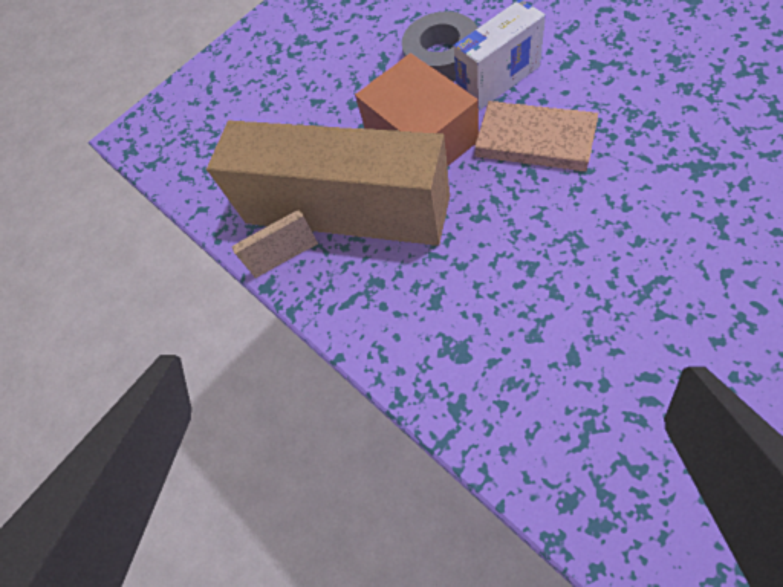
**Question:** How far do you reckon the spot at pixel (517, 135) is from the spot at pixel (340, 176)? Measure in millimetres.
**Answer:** 140 mm.

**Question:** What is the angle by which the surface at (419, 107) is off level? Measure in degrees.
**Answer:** 0 degrees.

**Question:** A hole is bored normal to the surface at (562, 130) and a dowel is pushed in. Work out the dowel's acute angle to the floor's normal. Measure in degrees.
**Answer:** 0 degrees.

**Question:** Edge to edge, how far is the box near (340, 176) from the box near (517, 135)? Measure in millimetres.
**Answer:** 38 mm.

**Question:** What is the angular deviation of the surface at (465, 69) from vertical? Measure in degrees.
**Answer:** 0 degrees.

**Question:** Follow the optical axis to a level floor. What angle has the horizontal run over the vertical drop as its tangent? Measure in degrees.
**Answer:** 27 degrees.

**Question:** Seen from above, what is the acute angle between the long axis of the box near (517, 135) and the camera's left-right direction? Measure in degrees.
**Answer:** 17 degrees.

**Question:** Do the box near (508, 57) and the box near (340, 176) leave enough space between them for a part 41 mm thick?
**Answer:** Yep.

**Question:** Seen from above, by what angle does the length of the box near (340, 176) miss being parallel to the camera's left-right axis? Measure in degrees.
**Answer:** 13 degrees.

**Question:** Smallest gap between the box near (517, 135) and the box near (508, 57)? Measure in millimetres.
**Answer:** 5 mm.

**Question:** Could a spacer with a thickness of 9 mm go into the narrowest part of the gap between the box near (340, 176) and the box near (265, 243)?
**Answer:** Nope.

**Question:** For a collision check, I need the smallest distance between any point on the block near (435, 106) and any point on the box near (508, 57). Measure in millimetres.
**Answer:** 20 mm.

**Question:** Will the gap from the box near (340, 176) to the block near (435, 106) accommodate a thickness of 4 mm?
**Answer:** Yep.

